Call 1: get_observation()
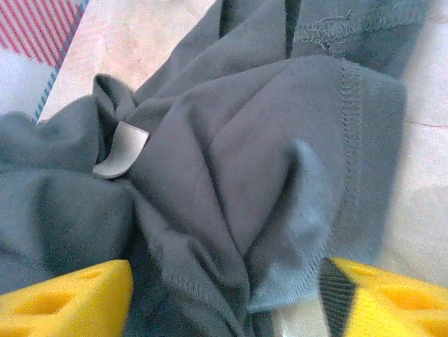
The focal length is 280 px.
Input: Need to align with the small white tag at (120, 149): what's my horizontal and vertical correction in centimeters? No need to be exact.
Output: The offset is 7 cm to the left and 0 cm up.
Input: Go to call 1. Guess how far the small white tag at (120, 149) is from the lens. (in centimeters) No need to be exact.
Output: The small white tag at (120, 149) sits about 18 cm away.
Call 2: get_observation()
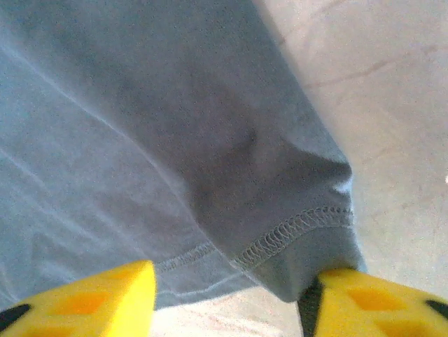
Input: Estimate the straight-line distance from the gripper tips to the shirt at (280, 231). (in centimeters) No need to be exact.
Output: 2 cm in a straight line.
